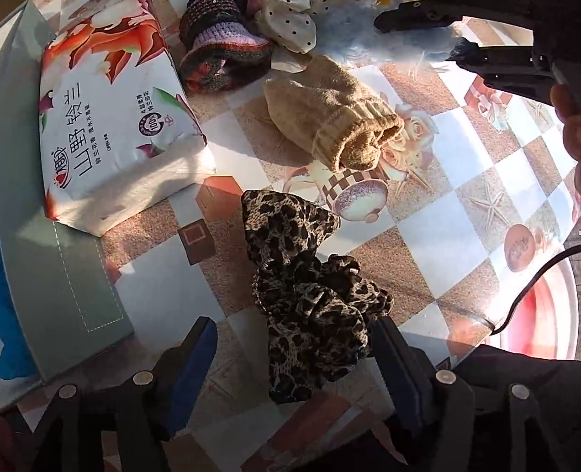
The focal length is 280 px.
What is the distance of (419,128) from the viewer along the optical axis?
0.664ft

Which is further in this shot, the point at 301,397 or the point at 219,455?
the point at 219,455

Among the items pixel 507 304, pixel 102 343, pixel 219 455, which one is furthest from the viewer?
pixel 507 304

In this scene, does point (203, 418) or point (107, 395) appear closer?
point (107, 395)

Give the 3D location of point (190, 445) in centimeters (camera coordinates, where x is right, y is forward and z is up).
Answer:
(-7.2, 15.0, -14.8)

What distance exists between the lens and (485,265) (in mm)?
190

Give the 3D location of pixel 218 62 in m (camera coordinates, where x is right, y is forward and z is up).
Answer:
(-0.046, 0.152, 0.112)

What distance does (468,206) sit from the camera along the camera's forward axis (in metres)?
0.198

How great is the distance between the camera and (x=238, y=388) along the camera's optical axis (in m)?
0.162

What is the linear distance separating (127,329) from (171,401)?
117mm

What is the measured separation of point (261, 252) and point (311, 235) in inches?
1.11

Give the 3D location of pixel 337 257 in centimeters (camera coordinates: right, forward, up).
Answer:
(2.5, 14.8, -1.1)

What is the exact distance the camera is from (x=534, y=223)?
0.202 m

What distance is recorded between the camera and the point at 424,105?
206 millimetres

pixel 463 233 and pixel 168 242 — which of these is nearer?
pixel 168 242

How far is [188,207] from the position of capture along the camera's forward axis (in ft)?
0.580

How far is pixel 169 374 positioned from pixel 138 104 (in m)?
0.122

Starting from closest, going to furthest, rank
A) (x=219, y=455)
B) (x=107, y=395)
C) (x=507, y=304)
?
(x=107, y=395)
(x=219, y=455)
(x=507, y=304)

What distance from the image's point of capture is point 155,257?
0.172 meters

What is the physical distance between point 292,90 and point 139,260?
0.150m

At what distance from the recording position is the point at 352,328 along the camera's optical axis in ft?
0.425

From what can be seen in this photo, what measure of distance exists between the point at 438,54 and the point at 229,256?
191 mm

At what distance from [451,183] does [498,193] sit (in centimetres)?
5.9
